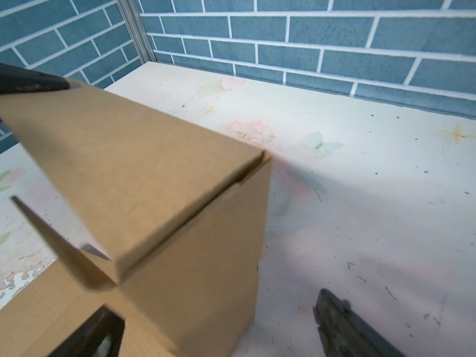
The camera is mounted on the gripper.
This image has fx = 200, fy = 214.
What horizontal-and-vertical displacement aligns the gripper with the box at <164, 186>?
1.5 cm left, then 6.2 cm up
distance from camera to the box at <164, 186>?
about 5.7 cm
